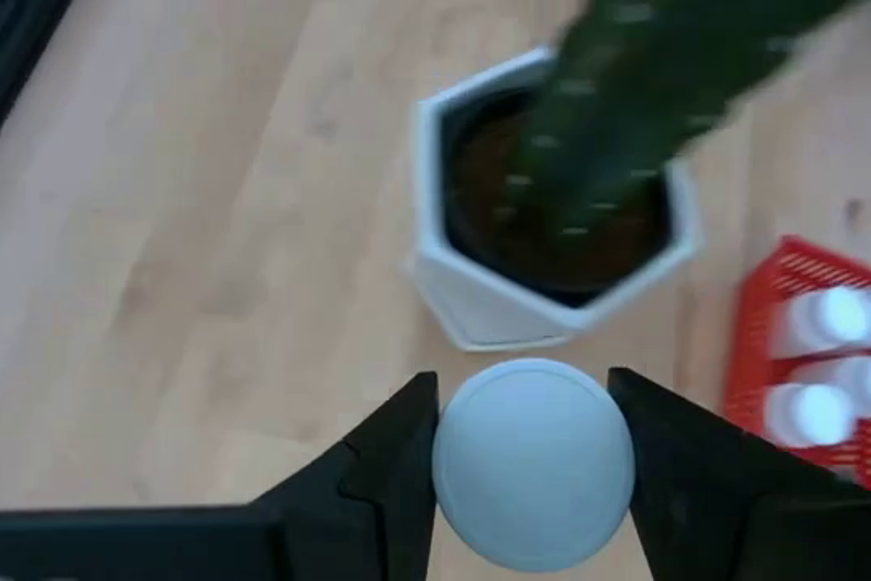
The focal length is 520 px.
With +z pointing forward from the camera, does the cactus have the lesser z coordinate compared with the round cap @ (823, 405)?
yes
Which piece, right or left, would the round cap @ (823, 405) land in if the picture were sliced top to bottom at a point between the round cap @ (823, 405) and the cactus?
right
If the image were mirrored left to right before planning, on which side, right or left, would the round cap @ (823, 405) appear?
left
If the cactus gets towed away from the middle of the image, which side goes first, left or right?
right
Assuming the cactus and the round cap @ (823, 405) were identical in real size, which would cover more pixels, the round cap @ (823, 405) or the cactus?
the cactus
